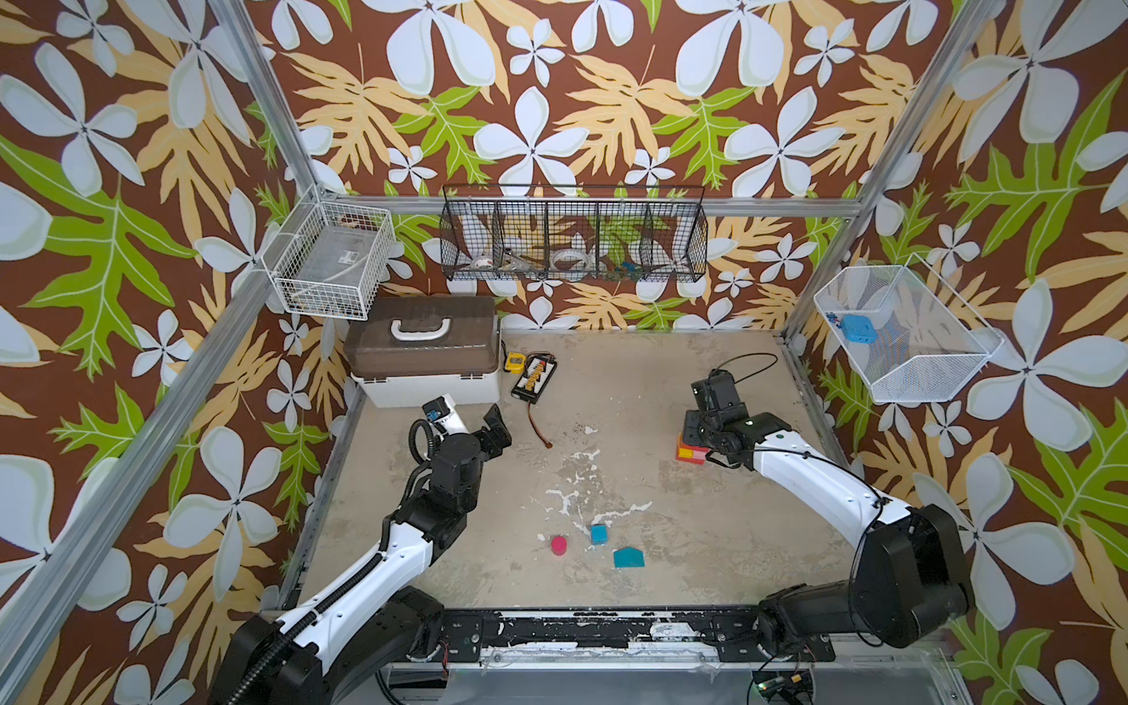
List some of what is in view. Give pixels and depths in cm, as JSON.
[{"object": "white box brown lid", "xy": [458, 345], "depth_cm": 89.0}, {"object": "teal arch block", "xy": [625, 557], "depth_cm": 85.1}, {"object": "blue object in basket", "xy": [860, 328], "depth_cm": 87.4}, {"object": "red wire", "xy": [548, 443], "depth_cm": 100.1}, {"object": "small blue cube block", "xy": [600, 534], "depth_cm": 86.9}, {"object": "black charger board", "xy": [541, 366], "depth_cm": 112.8}]
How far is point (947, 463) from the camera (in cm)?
74.8
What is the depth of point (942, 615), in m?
0.43
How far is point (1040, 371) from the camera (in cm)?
60.0
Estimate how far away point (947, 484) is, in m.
0.75
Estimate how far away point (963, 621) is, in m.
0.72
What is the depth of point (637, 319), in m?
1.25
